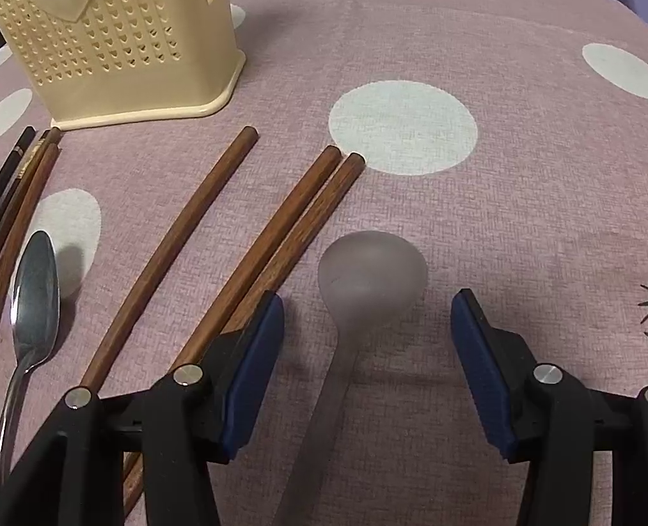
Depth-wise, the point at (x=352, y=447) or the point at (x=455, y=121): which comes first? The point at (x=352, y=447).
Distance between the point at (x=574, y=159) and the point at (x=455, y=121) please 62 mm.
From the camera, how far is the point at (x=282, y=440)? 113 mm.
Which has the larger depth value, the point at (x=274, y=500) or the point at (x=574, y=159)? The point at (x=574, y=159).
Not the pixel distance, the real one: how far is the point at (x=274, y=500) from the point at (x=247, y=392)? 45 mm.
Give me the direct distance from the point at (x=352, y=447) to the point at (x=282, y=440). 21 mm.
